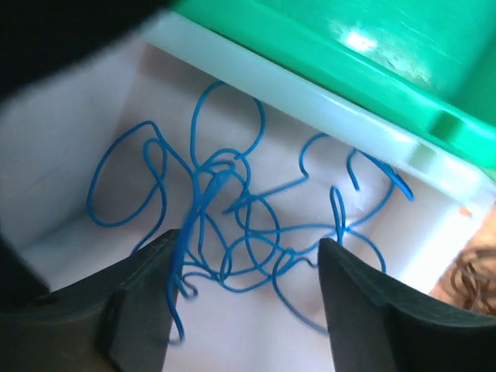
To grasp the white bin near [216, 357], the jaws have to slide left.
